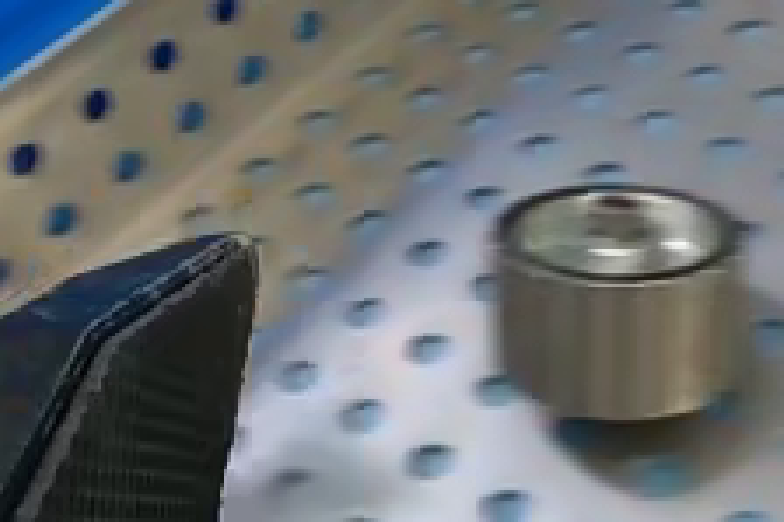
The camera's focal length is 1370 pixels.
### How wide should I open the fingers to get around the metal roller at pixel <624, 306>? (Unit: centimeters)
approx. 3.3 cm

